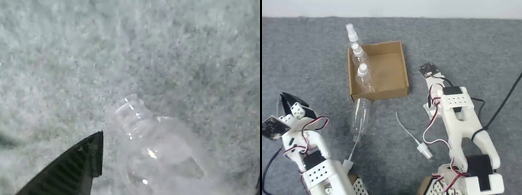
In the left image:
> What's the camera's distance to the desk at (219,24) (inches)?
5.6
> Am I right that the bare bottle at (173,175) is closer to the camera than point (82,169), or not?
No.
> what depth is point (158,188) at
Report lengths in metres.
0.164
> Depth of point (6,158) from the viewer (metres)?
0.157
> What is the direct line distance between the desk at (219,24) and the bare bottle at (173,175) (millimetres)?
87
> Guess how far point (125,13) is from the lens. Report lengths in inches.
5.5
